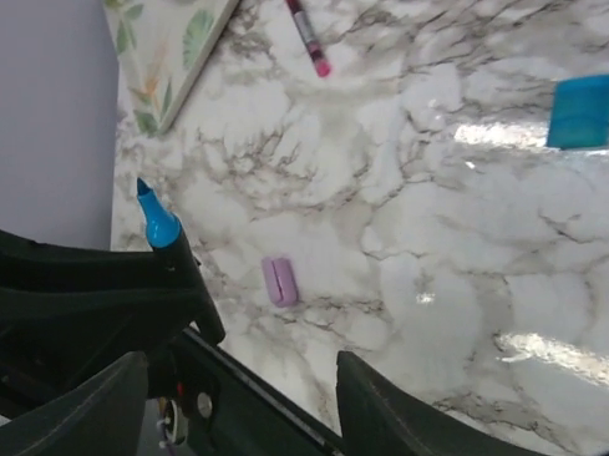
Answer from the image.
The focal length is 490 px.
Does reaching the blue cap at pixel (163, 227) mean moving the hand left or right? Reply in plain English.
Relative to the end effector, the blue cap at pixel (163, 227) falls on the left.
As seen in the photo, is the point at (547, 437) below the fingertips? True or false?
True.
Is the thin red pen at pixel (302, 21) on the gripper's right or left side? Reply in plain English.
From the hand's current position, the thin red pen at pixel (302, 21) is to the right.
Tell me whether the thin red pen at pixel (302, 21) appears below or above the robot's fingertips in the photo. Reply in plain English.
The thin red pen at pixel (302, 21) appears above the robot's fingertips in the photo.
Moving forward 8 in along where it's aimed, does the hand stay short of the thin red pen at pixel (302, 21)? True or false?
True.
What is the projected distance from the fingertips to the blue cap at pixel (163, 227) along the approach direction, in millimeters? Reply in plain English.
Depth-wise, along the approach, the blue cap at pixel (163, 227) lies in front of the fingers by 83 mm.
